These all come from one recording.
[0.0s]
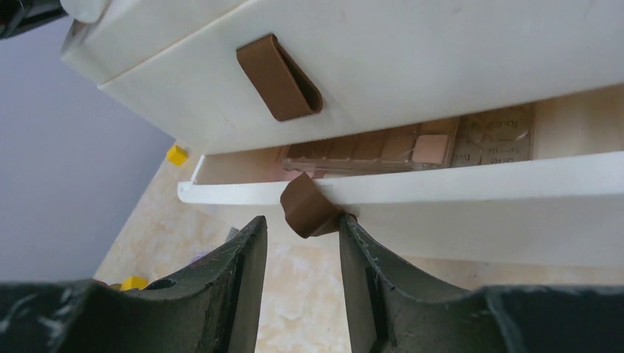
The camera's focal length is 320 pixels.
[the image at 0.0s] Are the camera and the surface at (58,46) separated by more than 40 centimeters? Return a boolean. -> true
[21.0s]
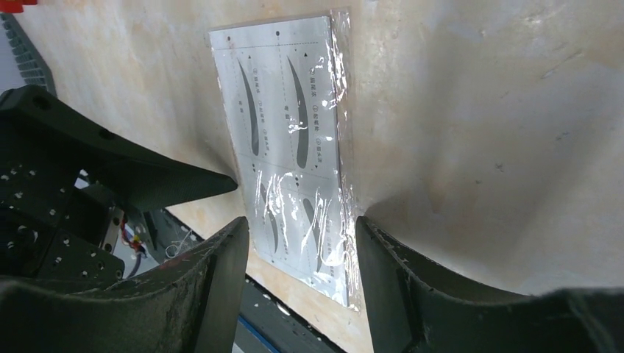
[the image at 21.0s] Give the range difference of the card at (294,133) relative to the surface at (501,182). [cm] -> 5.4 centimeters
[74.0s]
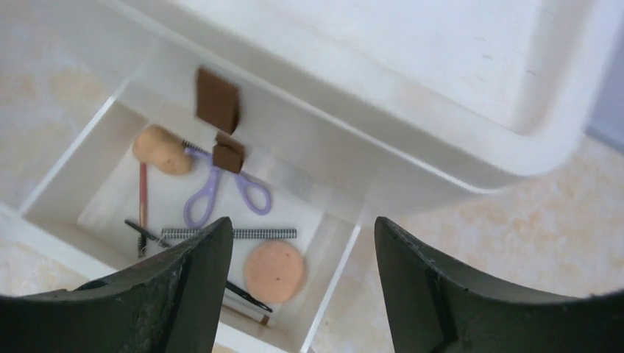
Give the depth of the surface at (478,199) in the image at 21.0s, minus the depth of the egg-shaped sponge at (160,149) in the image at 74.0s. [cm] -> -18.5 centimeters
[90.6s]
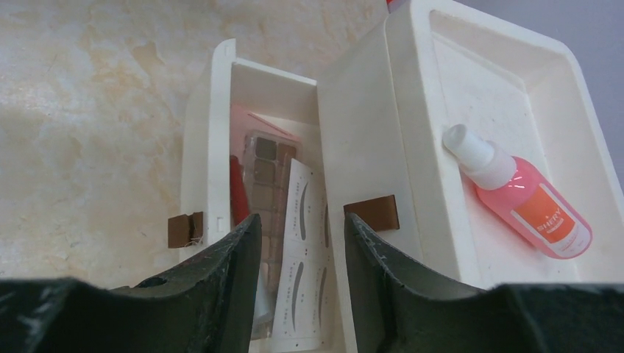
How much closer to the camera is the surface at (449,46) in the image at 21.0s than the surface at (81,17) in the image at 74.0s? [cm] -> 5.0 centimeters
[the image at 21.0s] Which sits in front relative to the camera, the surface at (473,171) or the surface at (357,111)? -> the surface at (473,171)
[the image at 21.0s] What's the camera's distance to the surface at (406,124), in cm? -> 11.5 centimeters
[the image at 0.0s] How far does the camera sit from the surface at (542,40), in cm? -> 10.2 centimeters
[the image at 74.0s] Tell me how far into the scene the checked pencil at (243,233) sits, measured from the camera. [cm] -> 31.9 centimeters
